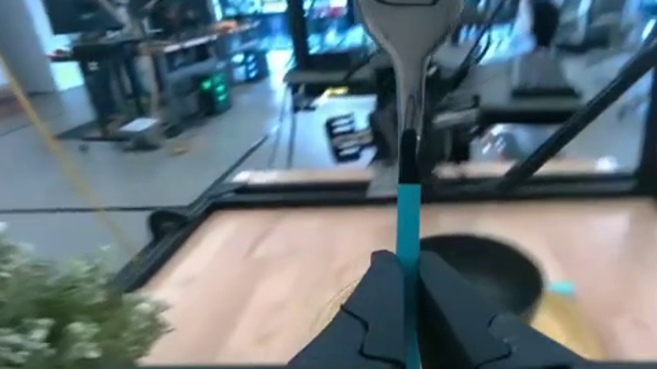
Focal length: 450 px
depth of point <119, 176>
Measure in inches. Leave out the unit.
138.3
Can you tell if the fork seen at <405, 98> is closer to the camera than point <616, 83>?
yes
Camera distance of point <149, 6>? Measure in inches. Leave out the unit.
171.2
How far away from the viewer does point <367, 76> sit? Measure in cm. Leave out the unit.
110.0
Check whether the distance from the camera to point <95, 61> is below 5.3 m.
yes
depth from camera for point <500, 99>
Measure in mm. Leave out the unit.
999
